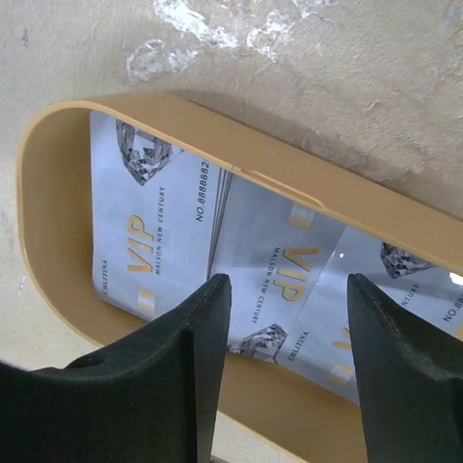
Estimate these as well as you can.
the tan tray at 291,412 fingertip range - 6cm
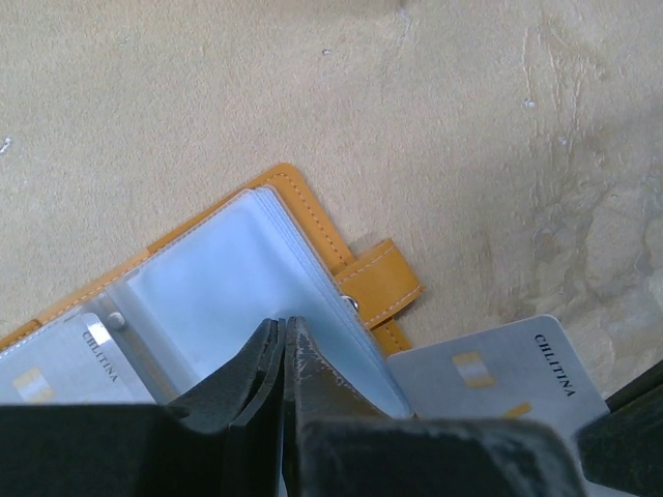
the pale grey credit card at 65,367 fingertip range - 7cm
